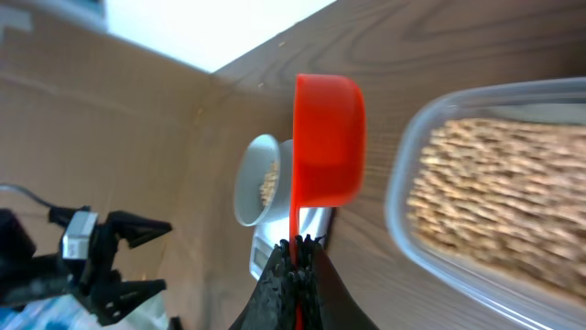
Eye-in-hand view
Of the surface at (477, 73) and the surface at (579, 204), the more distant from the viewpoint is the surface at (477, 73).
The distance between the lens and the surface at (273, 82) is 61.4 centimetres.
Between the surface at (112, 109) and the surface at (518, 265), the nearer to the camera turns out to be the surface at (518, 265).
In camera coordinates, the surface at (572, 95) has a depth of 14.7 centimetres.
